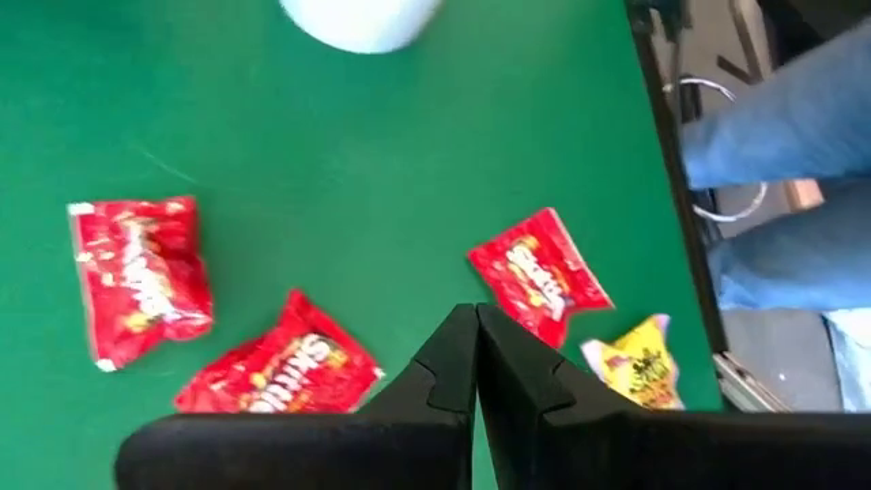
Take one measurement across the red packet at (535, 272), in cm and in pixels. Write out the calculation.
Physical span: about 7.2 cm
Endpoints: (509, 230), (567, 324)
Span in pixels = sqrt((567 - 509)^2 + (324 - 230)^2) = 110 px
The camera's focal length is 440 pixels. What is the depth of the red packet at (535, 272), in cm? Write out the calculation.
Distance from the camera = focal length * physical span / span in pixels = 440 * 7.2 / 110 = 28.8 cm
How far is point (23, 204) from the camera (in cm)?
21.8
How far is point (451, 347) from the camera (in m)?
0.079
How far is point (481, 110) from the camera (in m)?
0.312
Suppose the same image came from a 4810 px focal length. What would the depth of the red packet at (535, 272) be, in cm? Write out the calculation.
Distance from the camera = focal length * physical span / span in pixels = 4810 * 7.2 / 110 = 314.8 cm
